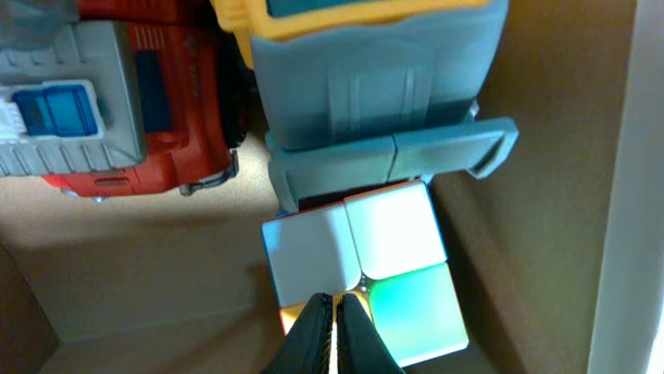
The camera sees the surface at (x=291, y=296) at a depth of 0.093m.
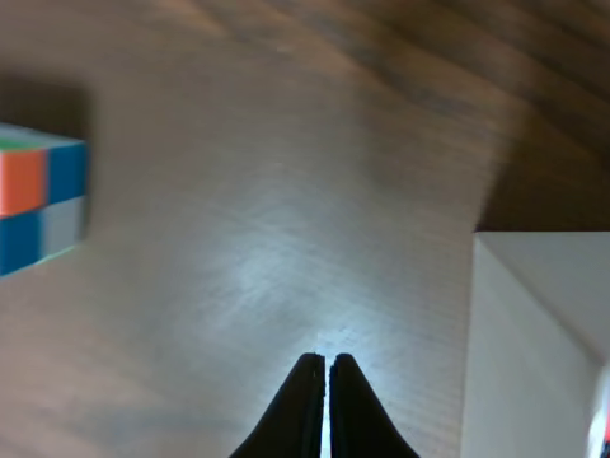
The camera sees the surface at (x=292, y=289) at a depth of 0.194m.
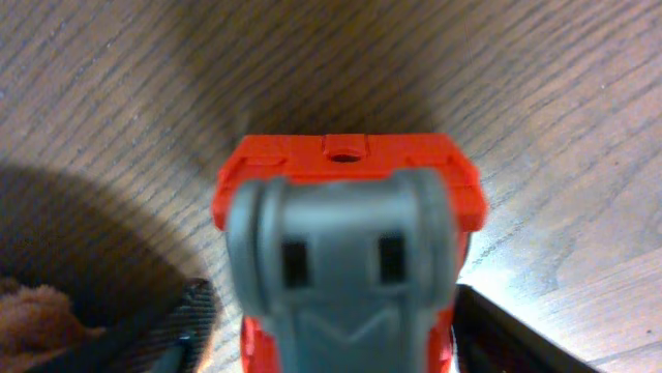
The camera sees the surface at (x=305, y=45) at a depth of 0.093m.
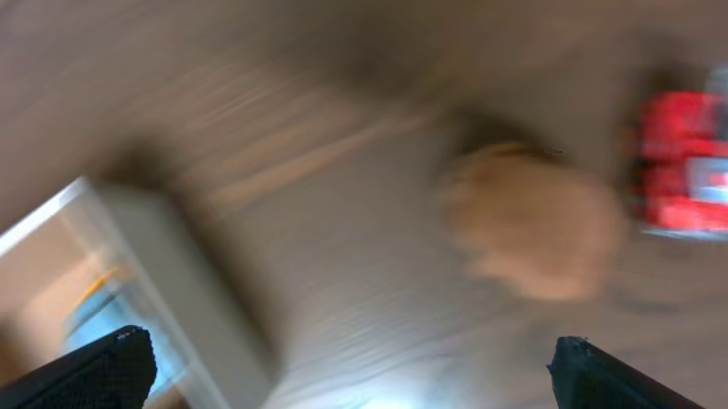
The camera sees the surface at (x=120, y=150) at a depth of 0.363m.
